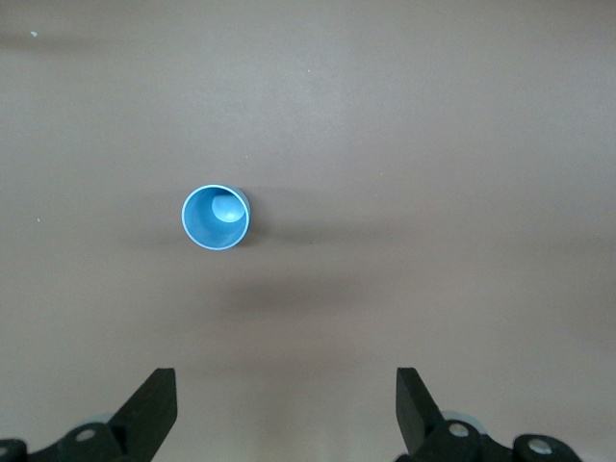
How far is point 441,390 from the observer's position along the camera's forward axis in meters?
0.640

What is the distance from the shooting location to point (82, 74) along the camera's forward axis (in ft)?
1.595

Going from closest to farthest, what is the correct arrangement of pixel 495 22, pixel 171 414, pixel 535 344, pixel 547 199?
pixel 171 414
pixel 495 22
pixel 547 199
pixel 535 344

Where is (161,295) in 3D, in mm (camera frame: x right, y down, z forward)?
(-229, 91, 568)

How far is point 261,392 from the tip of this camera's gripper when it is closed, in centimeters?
50.1

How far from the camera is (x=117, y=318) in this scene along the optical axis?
1.878 ft

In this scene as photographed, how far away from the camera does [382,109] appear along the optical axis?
52.1 centimetres

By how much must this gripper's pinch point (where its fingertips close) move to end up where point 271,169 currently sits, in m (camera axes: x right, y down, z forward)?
(-0.045, -0.155, 0.368)

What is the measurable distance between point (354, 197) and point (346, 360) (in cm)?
27.0

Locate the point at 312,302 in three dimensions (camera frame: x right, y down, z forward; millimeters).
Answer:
(2, 106, 586)

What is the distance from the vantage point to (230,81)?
0.499 metres

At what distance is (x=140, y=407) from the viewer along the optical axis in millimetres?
120

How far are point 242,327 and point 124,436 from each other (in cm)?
48.6

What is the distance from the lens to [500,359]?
24.92 inches

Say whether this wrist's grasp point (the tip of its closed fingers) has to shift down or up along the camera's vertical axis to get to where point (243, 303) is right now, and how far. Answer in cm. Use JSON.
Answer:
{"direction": "down", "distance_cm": 4.4}

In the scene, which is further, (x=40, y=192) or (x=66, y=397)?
(x=66, y=397)

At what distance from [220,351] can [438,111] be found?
0.492 m

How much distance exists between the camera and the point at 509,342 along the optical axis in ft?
2.052

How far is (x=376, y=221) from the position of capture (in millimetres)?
560

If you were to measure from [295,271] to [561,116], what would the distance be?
0.451 meters

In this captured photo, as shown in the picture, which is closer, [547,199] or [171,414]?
[171,414]

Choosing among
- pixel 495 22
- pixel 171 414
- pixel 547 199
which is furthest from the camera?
pixel 547 199

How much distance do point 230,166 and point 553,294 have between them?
21.86 inches

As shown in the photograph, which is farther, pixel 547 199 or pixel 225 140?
pixel 547 199

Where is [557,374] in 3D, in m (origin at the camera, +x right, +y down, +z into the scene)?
(0.432, 0.245, 0.647)

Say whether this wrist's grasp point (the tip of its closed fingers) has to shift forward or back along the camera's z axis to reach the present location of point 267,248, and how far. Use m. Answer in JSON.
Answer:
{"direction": "forward", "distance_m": 0.396}

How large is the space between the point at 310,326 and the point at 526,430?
1.490 feet
